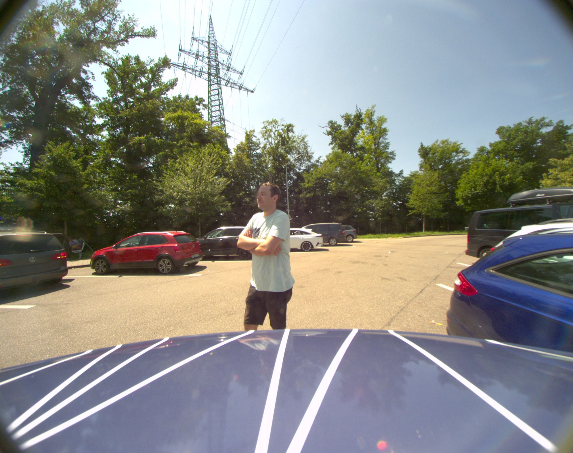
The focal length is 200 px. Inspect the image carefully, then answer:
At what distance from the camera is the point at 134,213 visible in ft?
64.1

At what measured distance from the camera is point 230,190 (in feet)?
79.3

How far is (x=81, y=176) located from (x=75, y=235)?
7530mm

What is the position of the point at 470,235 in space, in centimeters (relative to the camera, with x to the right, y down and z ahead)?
(630, 24, 692)

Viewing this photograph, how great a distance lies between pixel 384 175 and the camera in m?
34.0

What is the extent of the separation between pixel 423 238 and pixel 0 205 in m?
35.6

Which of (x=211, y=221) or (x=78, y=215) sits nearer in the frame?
(x=78, y=215)

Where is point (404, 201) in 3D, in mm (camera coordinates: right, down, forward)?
(19442, -4473, 33488)

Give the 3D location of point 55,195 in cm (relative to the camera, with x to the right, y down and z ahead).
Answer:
(-1283, -184, 1112)

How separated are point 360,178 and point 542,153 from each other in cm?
4970

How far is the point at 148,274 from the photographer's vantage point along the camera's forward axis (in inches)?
301

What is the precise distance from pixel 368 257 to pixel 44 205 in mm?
17834

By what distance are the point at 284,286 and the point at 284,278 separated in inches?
3.1

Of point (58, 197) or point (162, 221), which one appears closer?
point (58, 197)

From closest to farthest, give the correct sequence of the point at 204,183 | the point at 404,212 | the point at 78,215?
the point at 78,215, the point at 204,183, the point at 404,212

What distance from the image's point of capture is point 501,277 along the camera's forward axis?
5.32 feet

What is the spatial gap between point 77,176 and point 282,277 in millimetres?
16981

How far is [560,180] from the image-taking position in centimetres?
1384

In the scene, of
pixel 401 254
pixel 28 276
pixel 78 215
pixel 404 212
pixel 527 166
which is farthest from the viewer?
pixel 527 166

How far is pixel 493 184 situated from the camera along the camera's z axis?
23.8 m

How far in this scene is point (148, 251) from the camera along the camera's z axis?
6.89m

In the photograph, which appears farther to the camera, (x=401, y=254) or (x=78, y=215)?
(x=78, y=215)

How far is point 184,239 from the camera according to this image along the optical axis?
7.57 metres
